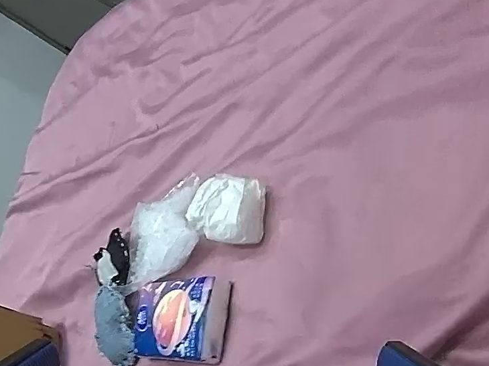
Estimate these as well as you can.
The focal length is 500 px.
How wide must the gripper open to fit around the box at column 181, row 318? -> Approx. 5.0 centimetres.
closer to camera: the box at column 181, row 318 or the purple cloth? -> The purple cloth.
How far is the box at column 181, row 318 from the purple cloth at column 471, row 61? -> Approx. 23.3 centimetres.
